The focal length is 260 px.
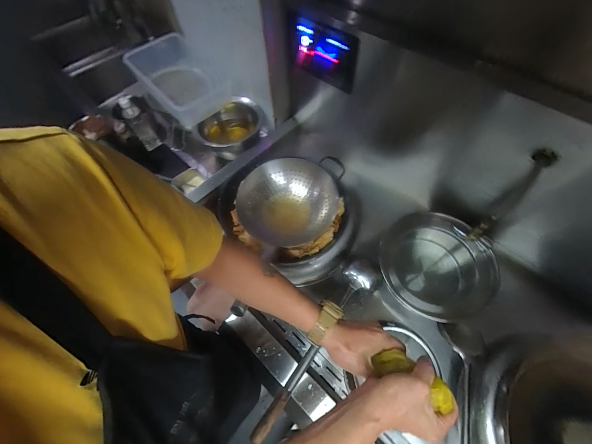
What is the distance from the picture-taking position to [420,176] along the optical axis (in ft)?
3.13

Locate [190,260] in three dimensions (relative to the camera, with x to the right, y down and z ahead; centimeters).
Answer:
(-14.1, 5.1, 34.6)

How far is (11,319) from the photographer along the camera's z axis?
6.44 inches

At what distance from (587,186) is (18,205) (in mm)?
991

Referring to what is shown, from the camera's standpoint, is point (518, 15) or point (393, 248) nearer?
point (393, 248)

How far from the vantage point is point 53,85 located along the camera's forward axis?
131.2 centimetres

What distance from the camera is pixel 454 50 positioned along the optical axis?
1248mm

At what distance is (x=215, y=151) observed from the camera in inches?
39.67

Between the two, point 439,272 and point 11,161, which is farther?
point 439,272

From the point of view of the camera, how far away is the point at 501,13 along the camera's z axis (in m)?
1.15

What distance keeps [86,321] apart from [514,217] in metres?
0.94

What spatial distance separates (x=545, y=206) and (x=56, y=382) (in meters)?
0.98

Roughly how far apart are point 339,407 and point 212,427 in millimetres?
207

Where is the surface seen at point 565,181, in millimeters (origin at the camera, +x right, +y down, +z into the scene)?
(659, -98, 637)

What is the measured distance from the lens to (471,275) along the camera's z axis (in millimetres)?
691

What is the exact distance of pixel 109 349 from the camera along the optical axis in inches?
8.67

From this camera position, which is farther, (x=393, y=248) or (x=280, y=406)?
(x=393, y=248)

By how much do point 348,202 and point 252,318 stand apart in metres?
0.49

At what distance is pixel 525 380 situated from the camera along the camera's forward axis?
0.60 meters

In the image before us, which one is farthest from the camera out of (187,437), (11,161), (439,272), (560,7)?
(560,7)

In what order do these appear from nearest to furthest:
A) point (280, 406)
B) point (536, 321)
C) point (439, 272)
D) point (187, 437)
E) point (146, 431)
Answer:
point (146, 431) < point (187, 437) < point (280, 406) < point (439, 272) < point (536, 321)

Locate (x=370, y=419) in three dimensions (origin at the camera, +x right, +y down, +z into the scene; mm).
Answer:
(94, 252, 332)

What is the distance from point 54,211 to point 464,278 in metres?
0.84
